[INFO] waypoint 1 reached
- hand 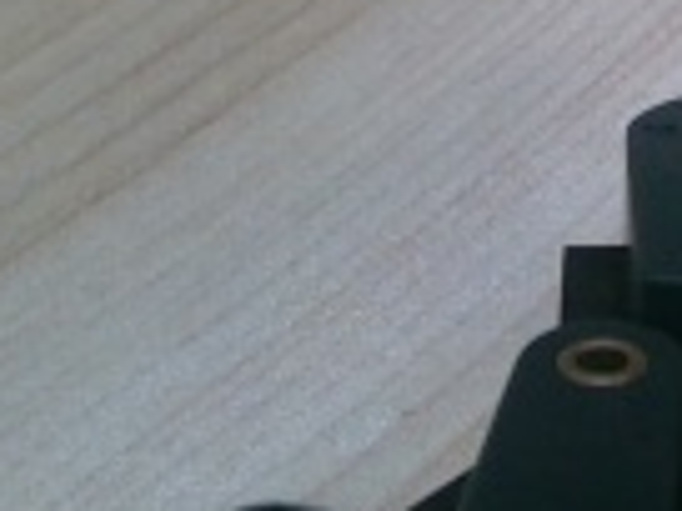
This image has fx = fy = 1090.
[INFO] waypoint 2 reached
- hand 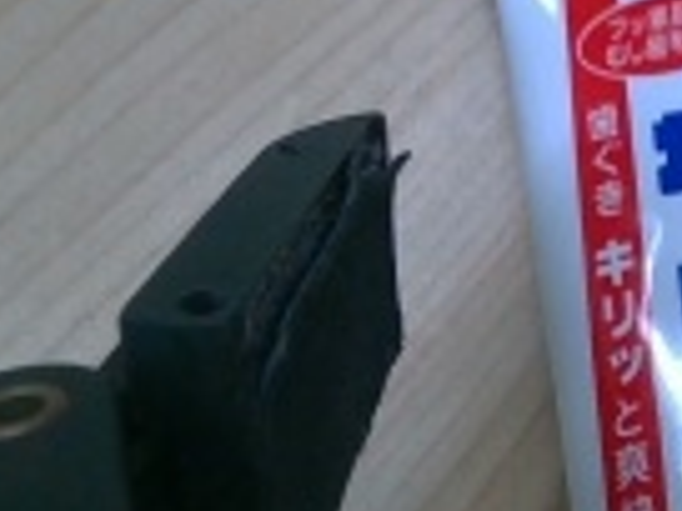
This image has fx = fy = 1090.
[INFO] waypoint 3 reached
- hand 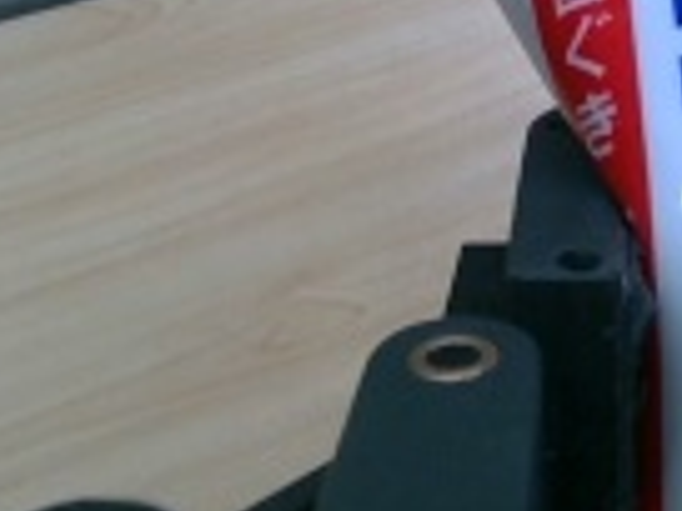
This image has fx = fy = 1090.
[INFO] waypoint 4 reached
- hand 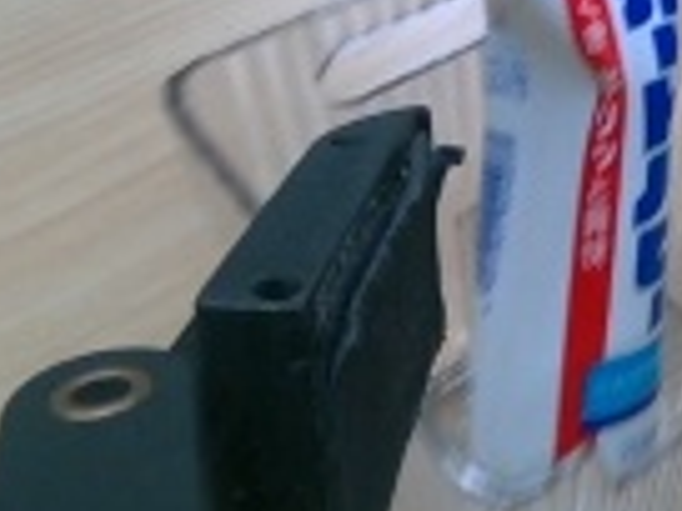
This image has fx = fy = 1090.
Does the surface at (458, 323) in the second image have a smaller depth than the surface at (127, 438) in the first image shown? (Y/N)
N.
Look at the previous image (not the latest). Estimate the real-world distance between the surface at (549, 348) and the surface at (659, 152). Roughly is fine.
~2 cm.
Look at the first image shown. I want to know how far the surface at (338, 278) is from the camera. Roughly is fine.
~13 cm.
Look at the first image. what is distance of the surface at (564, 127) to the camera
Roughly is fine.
~13 cm.
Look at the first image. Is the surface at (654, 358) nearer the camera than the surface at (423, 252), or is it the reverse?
The surface at (654, 358).
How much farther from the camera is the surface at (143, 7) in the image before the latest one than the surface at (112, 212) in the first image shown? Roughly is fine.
30 cm.
